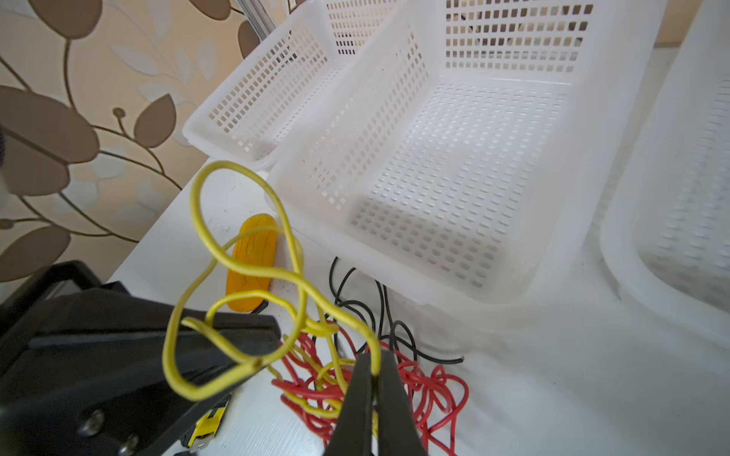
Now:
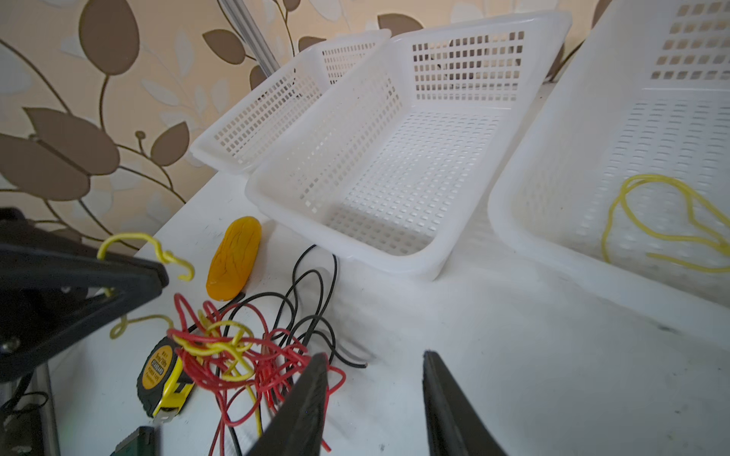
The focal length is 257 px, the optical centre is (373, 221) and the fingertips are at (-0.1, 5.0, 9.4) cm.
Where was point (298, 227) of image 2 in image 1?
[329, 243]
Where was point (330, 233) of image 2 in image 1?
[373, 254]
